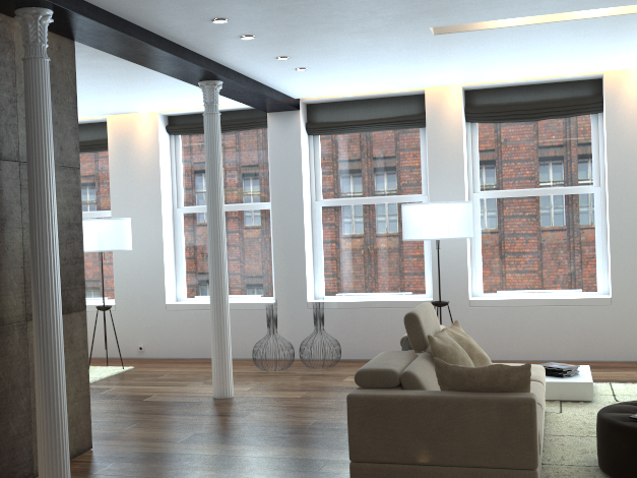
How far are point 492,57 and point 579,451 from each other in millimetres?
3851

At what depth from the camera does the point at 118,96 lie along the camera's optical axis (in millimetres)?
9391

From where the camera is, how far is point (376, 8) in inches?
245

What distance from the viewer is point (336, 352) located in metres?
9.86

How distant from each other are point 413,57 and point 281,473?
411cm

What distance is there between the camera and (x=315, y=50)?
7545 mm

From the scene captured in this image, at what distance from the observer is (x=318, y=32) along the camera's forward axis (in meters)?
6.86

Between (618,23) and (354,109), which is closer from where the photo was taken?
(618,23)

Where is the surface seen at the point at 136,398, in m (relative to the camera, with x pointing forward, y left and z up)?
(8.31, 1.70, -1.49)

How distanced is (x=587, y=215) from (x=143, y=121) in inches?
207

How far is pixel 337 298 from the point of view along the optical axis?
1070 cm

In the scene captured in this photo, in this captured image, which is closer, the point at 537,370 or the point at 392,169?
the point at 537,370

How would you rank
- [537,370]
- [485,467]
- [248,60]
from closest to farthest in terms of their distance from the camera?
[485,467] < [537,370] < [248,60]

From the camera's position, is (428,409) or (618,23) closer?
(428,409)

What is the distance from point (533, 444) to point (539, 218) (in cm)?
569

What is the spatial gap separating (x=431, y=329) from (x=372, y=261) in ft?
14.5

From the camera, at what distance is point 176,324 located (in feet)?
35.7

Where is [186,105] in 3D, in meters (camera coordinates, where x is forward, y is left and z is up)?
(10.30, 1.52, 1.54)

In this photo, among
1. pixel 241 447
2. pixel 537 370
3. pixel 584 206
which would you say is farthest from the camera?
pixel 584 206

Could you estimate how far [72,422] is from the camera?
6.07 m

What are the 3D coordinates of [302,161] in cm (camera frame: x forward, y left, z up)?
(1044, 19, 90)

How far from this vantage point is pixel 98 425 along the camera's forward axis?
23.4ft

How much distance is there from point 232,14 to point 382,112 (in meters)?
4.51
